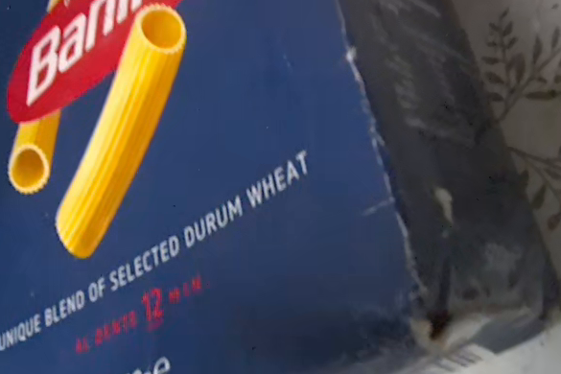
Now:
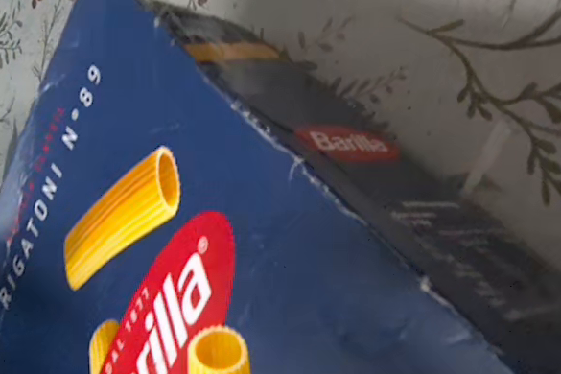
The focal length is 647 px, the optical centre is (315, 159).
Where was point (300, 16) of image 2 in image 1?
out of view
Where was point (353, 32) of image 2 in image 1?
out of view
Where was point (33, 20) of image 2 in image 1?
out of view
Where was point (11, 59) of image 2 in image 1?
out of view
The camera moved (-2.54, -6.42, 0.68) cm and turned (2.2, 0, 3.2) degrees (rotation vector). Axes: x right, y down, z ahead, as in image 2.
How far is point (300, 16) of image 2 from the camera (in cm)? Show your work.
In image 1: out of view, so can't triangulate
Depth ≈ 24.6 cm
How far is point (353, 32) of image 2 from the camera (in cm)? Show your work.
In image 1: out of view, so can't triangulate
Depth ≈ 22.9 cm
